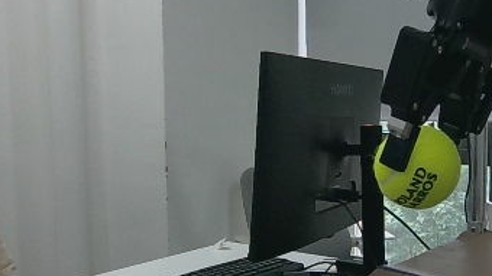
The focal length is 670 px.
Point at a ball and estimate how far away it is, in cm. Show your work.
Position in the image: (430, 177)
Opposite edges: (378, 184), (458, 155)
Apparent size = √((458 - 378)² + (184 - 155)²) = 85 px
Actual size ≈ 6.4 cm
Depth = focal length × actual size / apparent size = 670 × 6.4 / 85 = 50.4 cm
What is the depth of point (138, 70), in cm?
227.0
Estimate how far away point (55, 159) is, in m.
2.325
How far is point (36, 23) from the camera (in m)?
2.301
